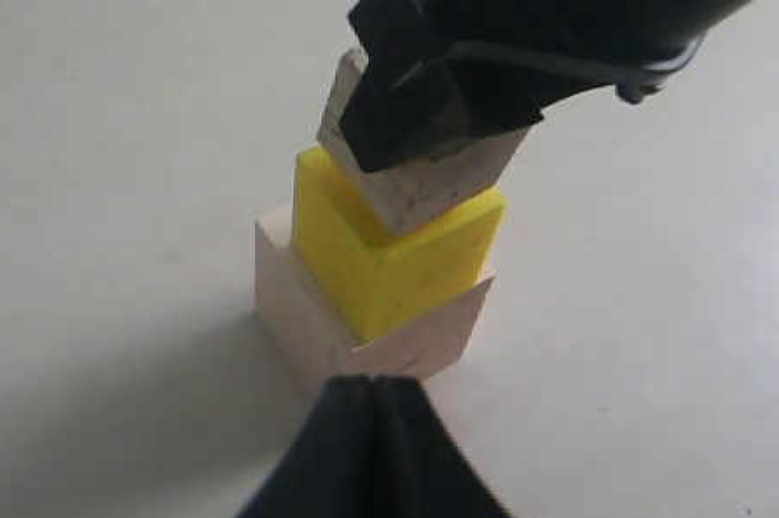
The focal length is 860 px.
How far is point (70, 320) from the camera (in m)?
0.44
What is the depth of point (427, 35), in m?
0.23
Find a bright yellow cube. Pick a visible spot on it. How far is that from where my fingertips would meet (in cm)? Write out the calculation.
Where the fingertips would meet: pixel (382, 441), depth ≈ 12.0 cm
Bright yellow cube: pixel (383, 278), depth ≈ 31.9 cm
Forward = object depth - fingertip depth = 31.9 - 12.0 = 19.9 cm
Right of the fingertips ≈ 0.3 cm
Down from the fingertips ≈ -0.7 cm
Total distance = √(forward² + right² + down²) = √(19.9² + 0.3² + (-0.7)²) = 19.9 cm
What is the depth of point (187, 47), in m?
0.56
